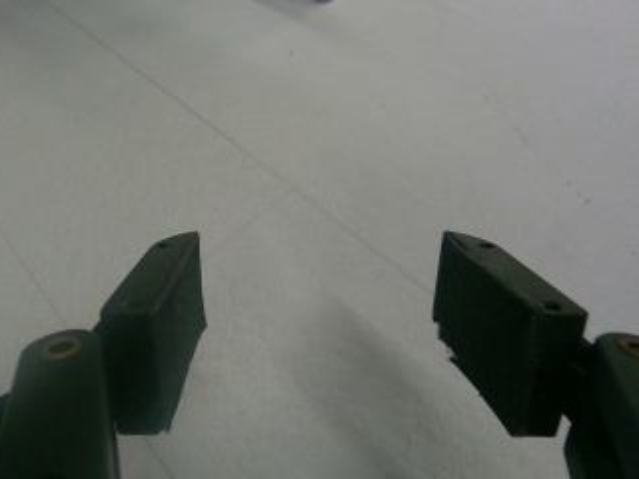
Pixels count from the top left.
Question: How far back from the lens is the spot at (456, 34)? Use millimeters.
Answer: The camera is 229 mm from the spot at (456, 34).

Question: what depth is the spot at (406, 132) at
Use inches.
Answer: 7.5 in or so.

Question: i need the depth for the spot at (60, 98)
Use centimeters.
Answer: I'd say 19.7 cm.

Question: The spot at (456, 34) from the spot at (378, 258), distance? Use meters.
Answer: Around 0.143 m, point to point.

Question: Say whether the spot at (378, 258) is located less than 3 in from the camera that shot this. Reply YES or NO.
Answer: NO

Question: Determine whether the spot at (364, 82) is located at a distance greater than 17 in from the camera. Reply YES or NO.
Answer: NO

